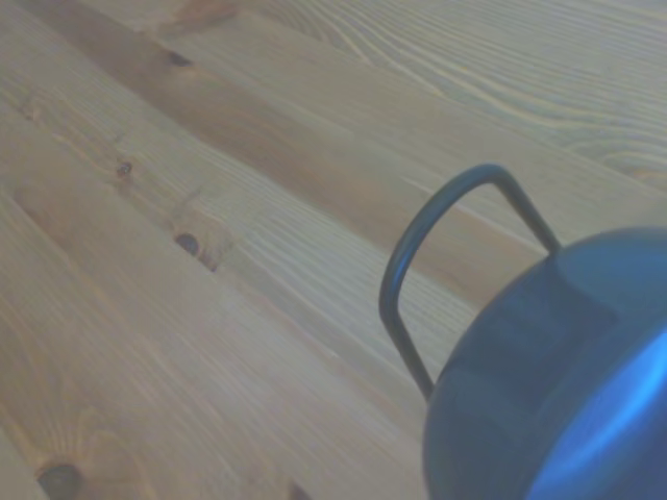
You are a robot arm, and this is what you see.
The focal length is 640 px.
**Question:** does the spot at pixel x=386, y=119 sit further than 20 in away from the lens
Reply YES or NO.
**Answer:** NO

**Question:** Work out how far the knotty pine boards near x=188, y=240 is from the camera's viewpoint. Measure in inches.
**Answer:** 13.7 in

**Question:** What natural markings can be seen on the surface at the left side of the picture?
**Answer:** Wood grain and dark knots

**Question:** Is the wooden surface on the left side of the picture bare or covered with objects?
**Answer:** Bare

**Question:** What is the depth value of the spot at pixel x=484, y=281? Measure in inches.
**Answer:** 10.7 in

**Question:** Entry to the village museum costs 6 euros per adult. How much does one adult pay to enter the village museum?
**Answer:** One adult pays 6 euros to enter.

**Question:** Between the spot at pixel x=239, y=185 and the spot at pixel x=597, y=59, which is nearer the lens?
**Answer:** the spot at pixel x=597, y=59

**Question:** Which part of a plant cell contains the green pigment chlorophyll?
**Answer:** The chloroplast

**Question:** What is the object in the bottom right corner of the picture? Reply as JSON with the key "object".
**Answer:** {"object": "shiny round metal item with a loop handle"}

